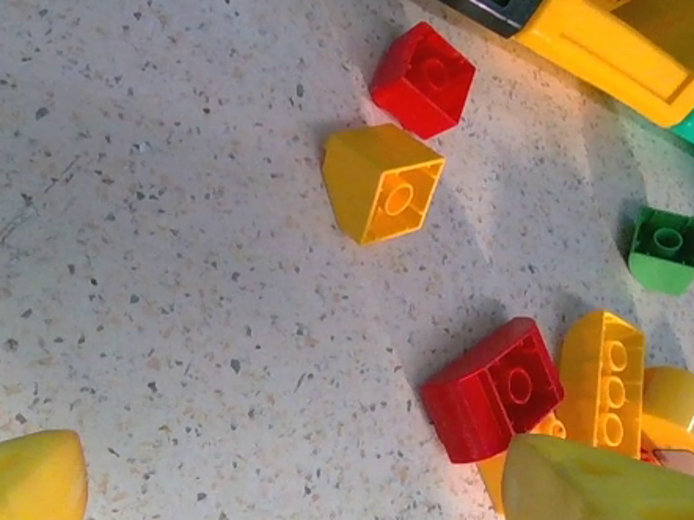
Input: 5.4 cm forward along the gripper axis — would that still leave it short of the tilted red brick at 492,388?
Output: yes
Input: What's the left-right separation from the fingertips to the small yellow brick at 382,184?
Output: right 3.0 cm
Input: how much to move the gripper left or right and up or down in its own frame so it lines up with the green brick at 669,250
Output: right 19.0 cm, down 7.1 cm
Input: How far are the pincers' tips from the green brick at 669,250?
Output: about 29.0 cm
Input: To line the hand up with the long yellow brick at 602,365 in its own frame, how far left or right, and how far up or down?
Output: right 13.0 cm, down 9.0 cm
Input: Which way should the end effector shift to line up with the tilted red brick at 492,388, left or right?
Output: right
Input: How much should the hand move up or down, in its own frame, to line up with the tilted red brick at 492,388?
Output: down 7.4 cm
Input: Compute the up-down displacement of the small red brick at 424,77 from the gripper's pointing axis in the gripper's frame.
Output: up 2.2 cm
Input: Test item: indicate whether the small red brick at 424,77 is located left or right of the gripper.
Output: right
